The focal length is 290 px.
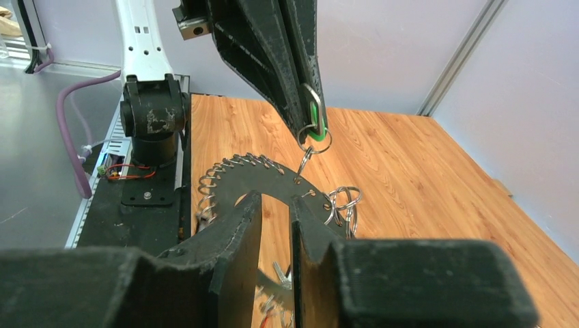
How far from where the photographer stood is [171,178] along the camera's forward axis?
463 mm

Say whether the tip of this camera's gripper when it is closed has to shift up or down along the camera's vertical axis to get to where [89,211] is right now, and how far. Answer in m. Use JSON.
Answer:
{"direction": "down", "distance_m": 0.048}

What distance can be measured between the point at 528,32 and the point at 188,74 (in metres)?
0.799

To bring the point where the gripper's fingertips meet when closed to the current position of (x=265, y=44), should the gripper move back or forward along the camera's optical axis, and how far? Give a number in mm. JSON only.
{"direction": "back", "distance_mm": 18}

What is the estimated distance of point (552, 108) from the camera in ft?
2.022

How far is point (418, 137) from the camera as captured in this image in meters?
0.783

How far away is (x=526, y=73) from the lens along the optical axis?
66.5 cm

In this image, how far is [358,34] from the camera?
28.56 inches

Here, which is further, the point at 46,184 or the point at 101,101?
the point at 101,101

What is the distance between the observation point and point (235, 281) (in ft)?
0.274

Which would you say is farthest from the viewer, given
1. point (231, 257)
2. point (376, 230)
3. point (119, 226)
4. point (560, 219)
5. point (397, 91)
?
point (397, 91)

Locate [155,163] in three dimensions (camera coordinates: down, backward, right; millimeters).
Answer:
(2, -460, -207)

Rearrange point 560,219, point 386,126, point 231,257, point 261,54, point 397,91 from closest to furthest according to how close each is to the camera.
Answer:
1. point 231,257
2. point 261,54
3. point 560,219
4. point 386,126
5. point 397,91

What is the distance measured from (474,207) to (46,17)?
94.8 cm

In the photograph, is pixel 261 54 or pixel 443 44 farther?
pixel 443 44

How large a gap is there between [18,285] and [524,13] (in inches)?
36.91

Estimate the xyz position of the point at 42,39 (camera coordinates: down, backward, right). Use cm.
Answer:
(-24.6, -58.5, -49.2)

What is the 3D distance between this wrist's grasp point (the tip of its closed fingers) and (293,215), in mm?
41

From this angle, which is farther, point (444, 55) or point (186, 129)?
point (444, 55)

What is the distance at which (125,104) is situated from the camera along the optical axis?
37.9 cm

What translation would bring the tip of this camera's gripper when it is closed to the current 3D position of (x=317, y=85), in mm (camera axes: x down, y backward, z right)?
(-56, 5, 21)

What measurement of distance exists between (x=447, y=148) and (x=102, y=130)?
0.796m

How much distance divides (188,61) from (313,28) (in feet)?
2.080

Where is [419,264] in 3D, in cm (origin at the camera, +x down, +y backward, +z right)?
(1.1, -3.3, 1.5)

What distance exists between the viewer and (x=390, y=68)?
809mm

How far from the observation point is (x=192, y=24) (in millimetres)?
167

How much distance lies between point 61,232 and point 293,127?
0.367 metres
